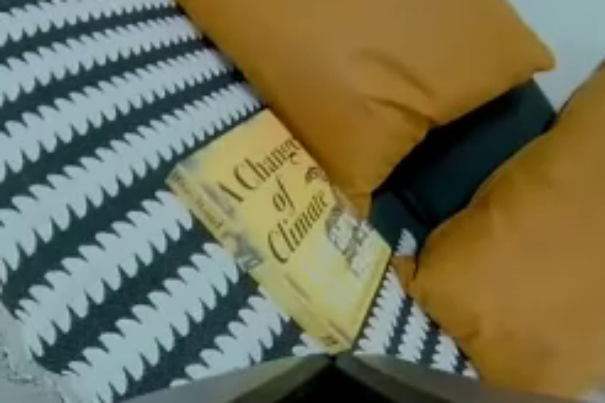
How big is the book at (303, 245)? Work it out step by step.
Physical span ≈ 23.5 cm
Opposite edges: (214, 143), (366, 316)
Span in the image = sqrt((366 - 214)^2 + (316 - 143)^2) = 230 px
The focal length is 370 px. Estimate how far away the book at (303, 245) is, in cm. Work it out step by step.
Distance from the camera = focal length * physical span / span in the image = 370 * 23.5 / 230 = 37.8 cm
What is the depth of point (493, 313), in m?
0.446
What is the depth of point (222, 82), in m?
0.452
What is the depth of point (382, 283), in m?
0.462
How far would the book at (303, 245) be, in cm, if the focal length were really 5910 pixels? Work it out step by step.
Distance from the camera = focal length * physical span / span in the image = 5910 * 23.5 / 230 = 603.8 cm
